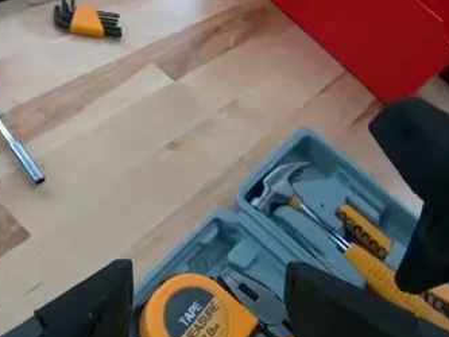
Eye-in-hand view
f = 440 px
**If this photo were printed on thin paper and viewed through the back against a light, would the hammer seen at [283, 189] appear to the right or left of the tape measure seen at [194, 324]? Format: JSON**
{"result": "left"}

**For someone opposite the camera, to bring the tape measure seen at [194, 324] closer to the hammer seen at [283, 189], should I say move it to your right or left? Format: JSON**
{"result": "left"}

